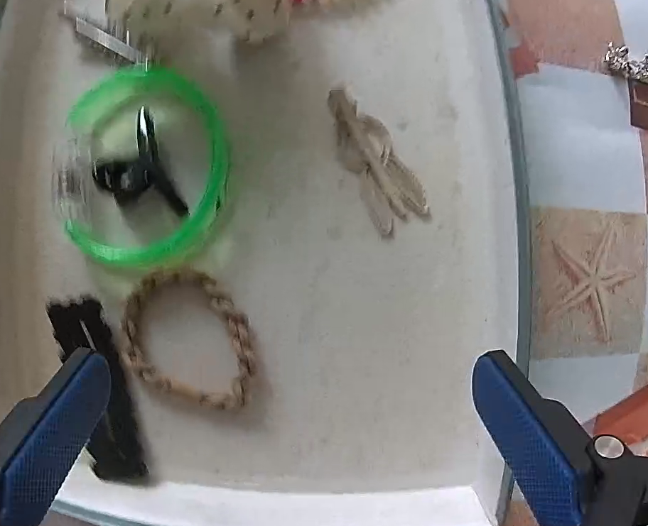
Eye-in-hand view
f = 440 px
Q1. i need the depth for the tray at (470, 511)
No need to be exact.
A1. 14 cm

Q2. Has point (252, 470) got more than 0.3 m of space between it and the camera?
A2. No

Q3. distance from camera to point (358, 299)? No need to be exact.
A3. 16 cm

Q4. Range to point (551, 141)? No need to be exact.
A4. 16 cm

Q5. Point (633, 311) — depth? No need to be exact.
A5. 16 cm

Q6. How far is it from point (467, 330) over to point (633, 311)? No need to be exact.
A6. 8 cm

